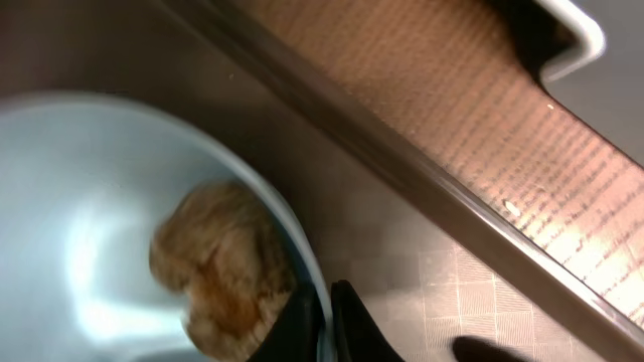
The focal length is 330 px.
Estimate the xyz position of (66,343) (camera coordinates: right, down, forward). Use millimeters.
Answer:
(-96, 60, 120)

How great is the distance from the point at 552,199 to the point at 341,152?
0.074m

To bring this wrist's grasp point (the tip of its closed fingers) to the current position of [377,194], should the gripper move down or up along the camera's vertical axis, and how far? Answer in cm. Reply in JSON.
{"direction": "up", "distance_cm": 2.9}

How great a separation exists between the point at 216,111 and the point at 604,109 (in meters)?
0.122

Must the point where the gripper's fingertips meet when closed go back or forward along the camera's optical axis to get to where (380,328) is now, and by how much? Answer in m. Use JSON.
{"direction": "forward", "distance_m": 0.025}

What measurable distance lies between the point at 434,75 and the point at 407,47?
1.3cm

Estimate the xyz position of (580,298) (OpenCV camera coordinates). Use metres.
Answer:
(0.085, 0.039, 0.108)

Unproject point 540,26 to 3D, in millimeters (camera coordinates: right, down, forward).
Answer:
(70, -50, 105)

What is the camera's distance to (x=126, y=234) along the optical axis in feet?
0.412

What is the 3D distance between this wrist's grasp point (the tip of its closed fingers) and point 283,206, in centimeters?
3.6

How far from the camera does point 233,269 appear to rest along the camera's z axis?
112 millimetres

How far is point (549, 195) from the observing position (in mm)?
111

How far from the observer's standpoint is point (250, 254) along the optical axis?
0.112 m

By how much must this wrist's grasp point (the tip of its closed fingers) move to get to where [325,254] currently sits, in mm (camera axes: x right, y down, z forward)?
(1, -7, 24)

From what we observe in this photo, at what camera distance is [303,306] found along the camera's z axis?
7.5cm

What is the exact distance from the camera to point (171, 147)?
11.3cm

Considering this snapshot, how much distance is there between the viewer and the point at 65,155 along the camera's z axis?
110 mm

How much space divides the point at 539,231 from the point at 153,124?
137mm

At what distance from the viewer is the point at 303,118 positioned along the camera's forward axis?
11.4 centimetres

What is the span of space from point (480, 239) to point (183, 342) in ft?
0.383

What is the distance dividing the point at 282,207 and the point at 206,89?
0.050m

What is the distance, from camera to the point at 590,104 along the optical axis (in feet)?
0.317
